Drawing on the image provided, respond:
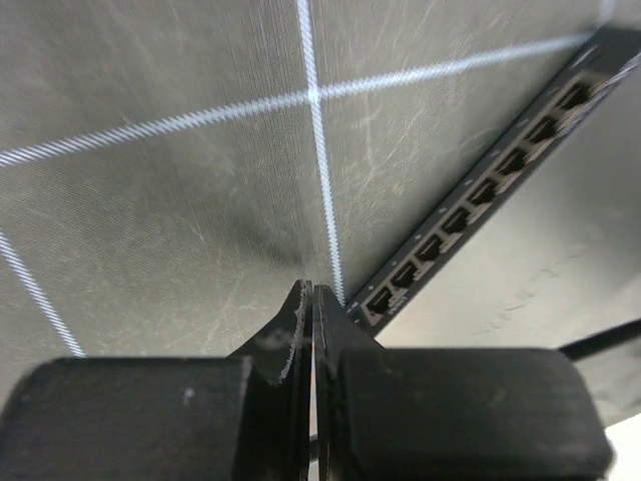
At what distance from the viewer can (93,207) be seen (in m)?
0.122

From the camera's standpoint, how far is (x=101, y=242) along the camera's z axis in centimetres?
12.8

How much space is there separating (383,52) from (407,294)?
84 millimetres

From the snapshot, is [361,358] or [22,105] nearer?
[361,358]

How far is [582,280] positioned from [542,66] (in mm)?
92

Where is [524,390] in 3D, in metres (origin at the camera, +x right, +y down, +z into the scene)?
(0.017, 0.012, 0.032)

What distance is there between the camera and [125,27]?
0.330ft

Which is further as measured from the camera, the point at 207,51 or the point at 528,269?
the point at 528,269

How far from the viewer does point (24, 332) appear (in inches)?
5.40

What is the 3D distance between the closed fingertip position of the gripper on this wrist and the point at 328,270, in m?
0.015

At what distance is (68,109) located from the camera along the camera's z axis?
0.107 meters

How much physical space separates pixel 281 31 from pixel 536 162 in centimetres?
9.2

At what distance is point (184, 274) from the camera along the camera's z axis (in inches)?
5.63

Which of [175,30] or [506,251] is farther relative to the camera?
[506,251]

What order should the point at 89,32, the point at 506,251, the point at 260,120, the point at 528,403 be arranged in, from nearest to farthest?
the point at 528,403
the point at 89,32
the point at 260,120
the point at 506,251

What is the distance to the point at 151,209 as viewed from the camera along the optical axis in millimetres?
127

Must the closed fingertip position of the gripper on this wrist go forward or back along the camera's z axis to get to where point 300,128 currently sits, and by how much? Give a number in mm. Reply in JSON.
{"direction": "back", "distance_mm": 22}

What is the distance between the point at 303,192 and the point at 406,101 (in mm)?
46

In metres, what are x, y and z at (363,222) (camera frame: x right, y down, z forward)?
(0.016, -0.008, 0.153)

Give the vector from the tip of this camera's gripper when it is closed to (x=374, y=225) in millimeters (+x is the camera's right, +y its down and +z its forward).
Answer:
(24, -25, 6)

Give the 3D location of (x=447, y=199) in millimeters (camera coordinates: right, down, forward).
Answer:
(50, -17, 156)

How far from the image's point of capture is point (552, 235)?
15.0 cm

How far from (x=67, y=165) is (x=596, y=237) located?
7.54 inches

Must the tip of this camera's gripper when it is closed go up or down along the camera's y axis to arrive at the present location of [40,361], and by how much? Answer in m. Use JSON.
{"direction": "down", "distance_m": 0.026}

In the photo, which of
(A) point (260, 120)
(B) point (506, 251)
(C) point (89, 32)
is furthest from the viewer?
(B) point (506, 251)

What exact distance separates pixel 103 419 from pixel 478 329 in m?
0.161

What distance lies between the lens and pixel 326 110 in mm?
126
